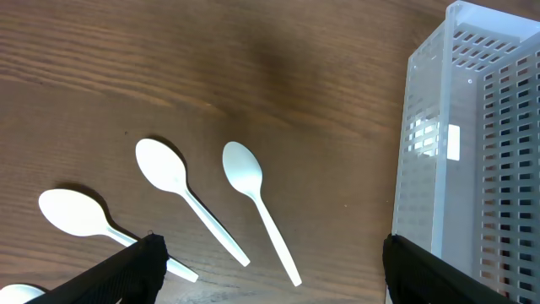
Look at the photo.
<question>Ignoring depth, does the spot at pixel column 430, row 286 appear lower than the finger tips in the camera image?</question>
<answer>Yes</answer>
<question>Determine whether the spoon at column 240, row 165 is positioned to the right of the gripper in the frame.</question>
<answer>No</answer>
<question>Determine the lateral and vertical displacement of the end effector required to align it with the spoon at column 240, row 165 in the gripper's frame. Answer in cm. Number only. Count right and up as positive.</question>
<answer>(-3.4, -7.3)</answer>
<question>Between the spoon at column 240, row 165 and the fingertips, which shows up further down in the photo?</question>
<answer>The fingertips</answer>
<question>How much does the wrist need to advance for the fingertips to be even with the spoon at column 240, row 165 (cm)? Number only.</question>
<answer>19.4</answer>
